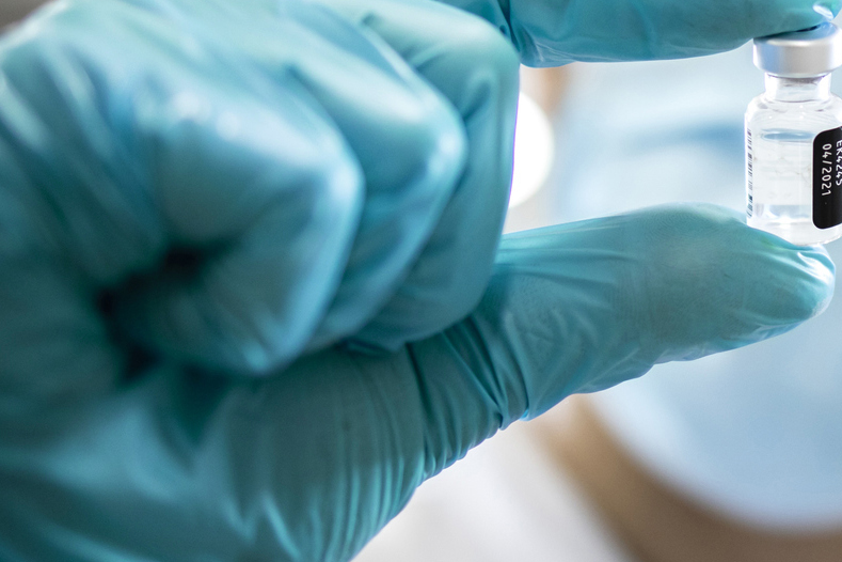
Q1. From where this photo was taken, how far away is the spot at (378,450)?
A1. 220 mm

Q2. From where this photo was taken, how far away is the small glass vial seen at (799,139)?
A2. 236 mm

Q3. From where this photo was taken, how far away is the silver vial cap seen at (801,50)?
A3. 229 mm

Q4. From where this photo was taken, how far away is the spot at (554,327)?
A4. 231 mm

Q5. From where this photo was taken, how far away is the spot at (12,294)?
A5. 197 mm

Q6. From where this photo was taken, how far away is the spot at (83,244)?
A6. 200 mm

